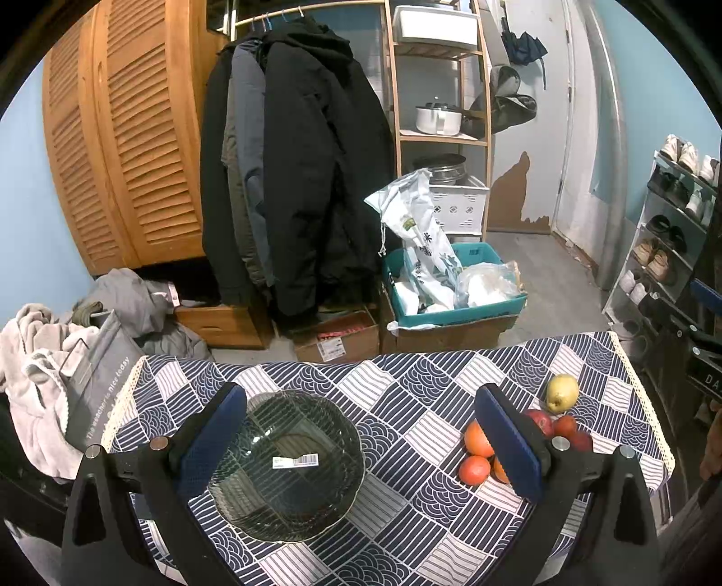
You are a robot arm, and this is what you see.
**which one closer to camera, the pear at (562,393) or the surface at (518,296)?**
The pear at (562,393), I think.

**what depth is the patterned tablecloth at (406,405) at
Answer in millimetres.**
421mm.

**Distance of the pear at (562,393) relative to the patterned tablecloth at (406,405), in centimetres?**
roughly 27.6cm

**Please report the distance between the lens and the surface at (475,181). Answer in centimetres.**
It's roughly 79.4cm from the lens.

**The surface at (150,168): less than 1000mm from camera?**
Yes

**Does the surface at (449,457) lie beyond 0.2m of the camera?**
Yes

